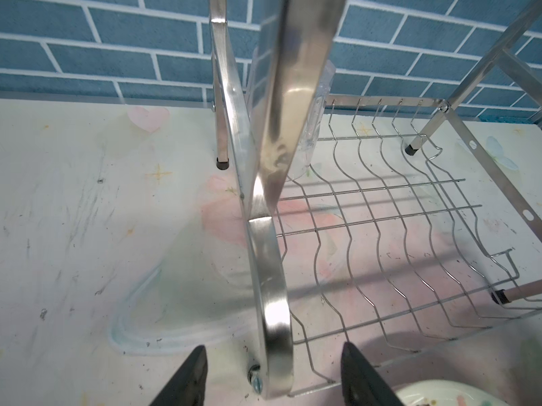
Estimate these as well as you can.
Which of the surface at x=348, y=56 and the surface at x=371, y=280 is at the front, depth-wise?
The surface at x=371, y=280.

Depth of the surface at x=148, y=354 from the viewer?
Approximately 18.7 cm.

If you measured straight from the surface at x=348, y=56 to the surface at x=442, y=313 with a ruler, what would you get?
Approximately 35.7 cm.

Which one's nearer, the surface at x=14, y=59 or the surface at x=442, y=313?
The surface at x=442, y=313.

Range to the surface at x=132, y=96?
Approximately 36.6 cm.

